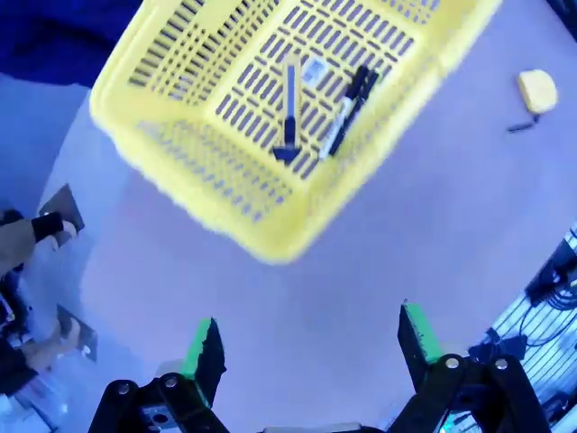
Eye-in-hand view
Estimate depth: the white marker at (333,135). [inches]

16.1

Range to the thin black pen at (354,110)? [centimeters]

39.9

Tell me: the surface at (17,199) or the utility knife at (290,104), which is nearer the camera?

utility knife at (290,104)

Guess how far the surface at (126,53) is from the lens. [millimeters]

258

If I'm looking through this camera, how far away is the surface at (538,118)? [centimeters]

35.8

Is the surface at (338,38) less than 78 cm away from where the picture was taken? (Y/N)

Y

